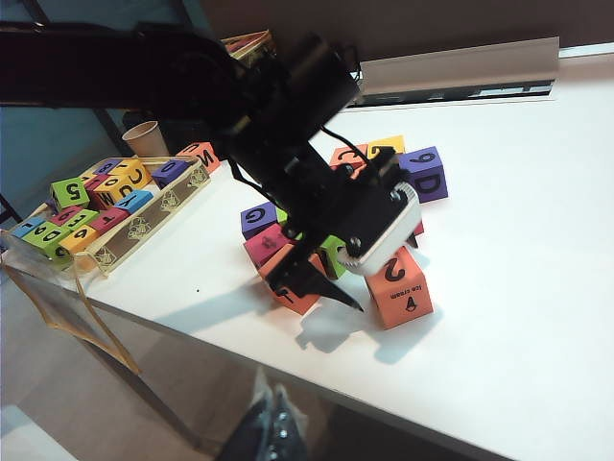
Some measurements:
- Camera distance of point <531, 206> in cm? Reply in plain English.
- Roughly 50.1 cm.
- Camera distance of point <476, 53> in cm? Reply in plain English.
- Roughly 77.9 cm.
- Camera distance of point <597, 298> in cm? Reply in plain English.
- Roughly 38.7 cm.
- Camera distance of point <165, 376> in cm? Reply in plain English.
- Roughly 146.6 cm.
